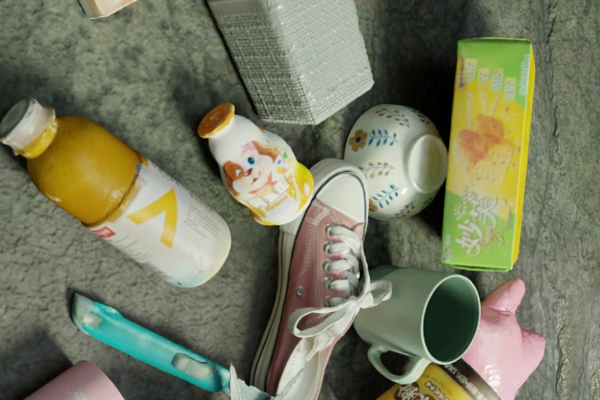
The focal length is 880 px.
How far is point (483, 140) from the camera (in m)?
0.827
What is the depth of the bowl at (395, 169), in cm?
84.4
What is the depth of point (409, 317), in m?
0.798
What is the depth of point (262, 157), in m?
0.695
